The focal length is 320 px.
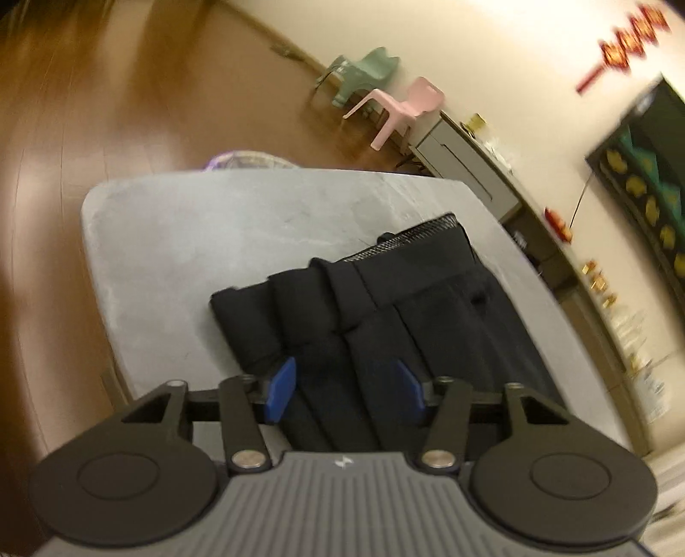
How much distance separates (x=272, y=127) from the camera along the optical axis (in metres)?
1.343

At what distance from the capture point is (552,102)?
141.0 centimetres

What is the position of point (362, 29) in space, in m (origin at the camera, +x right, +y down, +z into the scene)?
(0.184, -2.444, 2.221)

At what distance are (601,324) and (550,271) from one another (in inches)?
18.68

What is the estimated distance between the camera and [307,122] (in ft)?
5.059

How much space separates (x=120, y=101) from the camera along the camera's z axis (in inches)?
37.31

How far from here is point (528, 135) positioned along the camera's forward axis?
1.604 metres

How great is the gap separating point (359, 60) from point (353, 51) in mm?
176

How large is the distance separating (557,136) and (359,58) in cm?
188.6

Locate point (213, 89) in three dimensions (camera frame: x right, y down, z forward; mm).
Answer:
(-673, -1047, 1311)

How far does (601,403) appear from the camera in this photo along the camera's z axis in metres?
0.461

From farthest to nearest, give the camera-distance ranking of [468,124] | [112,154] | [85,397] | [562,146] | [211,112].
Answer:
[468,124] → [562,146] → [211,112] → [112,154] → [85,397]

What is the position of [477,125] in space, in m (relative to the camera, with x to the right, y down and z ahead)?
(0.902, -1.116, 1.792)

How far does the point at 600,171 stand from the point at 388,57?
1.818 m

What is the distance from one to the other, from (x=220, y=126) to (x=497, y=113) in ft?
5.638

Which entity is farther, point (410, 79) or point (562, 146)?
point (410, 79)

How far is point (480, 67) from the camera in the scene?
166.8 centimetres

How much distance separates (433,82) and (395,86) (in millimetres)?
357

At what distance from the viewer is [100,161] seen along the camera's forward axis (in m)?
0.761

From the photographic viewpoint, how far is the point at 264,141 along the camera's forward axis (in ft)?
4.049

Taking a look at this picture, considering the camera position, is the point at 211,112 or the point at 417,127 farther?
the point at 417,127

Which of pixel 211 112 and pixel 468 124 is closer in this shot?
pixel 211 112

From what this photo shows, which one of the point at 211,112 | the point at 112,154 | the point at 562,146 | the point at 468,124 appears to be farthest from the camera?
the point at 468,124
